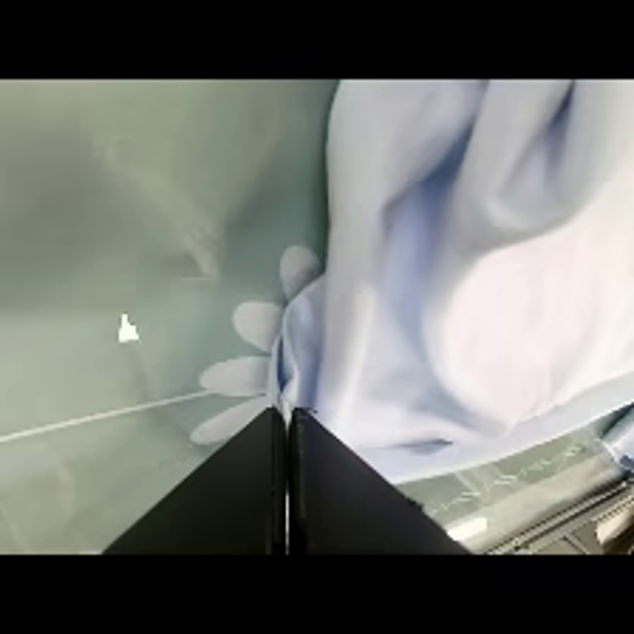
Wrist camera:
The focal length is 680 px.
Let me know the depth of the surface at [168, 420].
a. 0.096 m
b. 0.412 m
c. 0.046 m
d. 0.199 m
d. 0.199 m
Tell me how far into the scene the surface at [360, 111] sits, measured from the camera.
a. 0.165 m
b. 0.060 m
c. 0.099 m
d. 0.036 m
a. 0.165 m
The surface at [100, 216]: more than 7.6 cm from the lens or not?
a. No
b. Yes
b. Yes
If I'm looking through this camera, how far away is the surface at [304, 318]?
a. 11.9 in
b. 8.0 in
b. 8.0 in
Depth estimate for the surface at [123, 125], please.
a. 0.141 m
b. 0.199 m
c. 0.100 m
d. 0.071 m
a. 0.141 m
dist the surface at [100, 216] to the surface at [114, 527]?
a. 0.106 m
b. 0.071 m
a. 0.106 m
